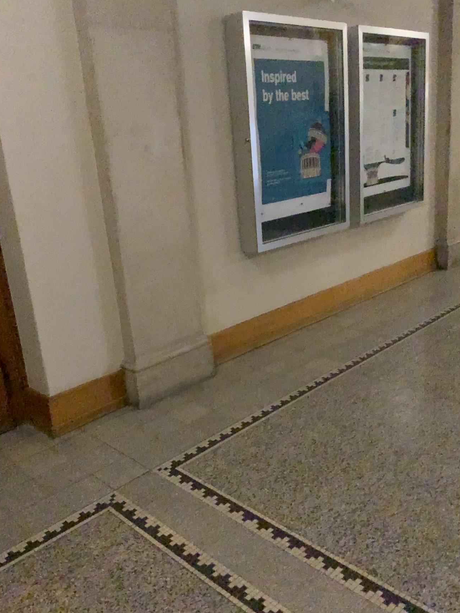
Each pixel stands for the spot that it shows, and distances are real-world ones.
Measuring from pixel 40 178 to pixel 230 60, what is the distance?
1472mm

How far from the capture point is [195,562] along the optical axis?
207 centimetres

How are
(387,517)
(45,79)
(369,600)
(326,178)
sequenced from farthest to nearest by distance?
(326,178), (45,79), (387,517), (369,600)

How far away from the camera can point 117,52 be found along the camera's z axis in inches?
114

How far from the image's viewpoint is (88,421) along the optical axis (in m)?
3.22

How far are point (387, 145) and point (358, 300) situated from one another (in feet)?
4.50

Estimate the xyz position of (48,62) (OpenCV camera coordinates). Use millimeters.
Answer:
(-892, -1196, 2774)

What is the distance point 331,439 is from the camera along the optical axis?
2820 mm

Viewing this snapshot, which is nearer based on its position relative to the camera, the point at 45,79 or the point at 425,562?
the point at 425,562

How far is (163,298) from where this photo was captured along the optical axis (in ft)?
11.1

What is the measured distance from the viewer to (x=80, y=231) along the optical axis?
3065mm

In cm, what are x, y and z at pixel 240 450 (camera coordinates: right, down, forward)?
(5, 71, 281)

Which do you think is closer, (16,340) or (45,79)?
(45,79)

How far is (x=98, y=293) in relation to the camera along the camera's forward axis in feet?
10.5

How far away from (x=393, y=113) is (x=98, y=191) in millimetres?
3012

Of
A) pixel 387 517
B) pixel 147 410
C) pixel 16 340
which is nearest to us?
pixel 387 517

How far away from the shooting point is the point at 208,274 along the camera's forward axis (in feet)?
12.4

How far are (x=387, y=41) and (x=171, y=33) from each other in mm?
2361

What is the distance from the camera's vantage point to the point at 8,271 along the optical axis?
3.02 m

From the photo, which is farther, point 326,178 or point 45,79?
point 326,178

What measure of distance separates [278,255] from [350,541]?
2495 mm

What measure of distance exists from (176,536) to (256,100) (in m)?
2.77

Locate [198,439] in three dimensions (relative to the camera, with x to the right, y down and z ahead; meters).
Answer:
(-0.17, 0.69, 2.94)
